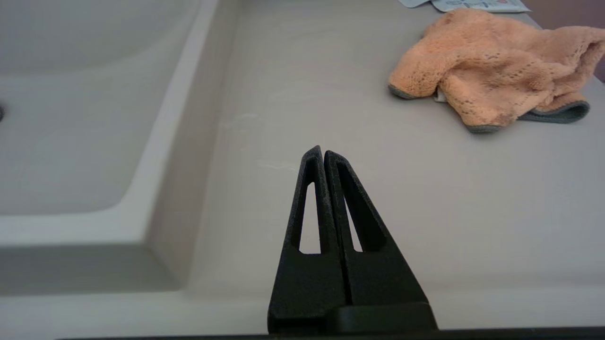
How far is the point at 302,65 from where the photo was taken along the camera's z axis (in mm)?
301

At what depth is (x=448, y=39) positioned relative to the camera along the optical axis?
274 millimetres

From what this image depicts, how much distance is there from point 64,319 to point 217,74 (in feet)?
0.661

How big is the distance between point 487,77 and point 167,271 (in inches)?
11.11

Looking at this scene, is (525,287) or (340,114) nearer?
(525,287)

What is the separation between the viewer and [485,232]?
0.199 meters

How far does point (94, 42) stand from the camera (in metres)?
0.337

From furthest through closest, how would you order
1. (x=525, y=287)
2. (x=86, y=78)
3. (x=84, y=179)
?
(x=86, y=78) → (x=84, y=179) → (x=525, y=287)

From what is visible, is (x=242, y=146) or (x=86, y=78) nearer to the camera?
(x=242, y=146)

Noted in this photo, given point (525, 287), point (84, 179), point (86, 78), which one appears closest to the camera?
point (525, 287)

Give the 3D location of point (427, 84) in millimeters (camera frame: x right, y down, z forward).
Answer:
(106, -74, 259)

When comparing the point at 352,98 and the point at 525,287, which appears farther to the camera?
the point at 352,98

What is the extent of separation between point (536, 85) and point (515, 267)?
15.7cm

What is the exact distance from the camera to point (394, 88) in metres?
0.269

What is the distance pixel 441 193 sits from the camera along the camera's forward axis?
0.712ft

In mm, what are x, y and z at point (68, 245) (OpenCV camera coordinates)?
(-104, 33, 133)

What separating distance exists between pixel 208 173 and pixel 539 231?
0.759ft

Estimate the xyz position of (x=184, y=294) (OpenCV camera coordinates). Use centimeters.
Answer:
(-6.8, 7.0, 17.2)

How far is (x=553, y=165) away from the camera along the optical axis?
23.4 cm

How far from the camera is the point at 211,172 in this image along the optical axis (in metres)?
0.226

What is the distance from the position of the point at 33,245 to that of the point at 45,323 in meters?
0.062

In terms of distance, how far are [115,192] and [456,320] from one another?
0.248 meters

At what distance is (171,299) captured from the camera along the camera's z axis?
0.171 meters
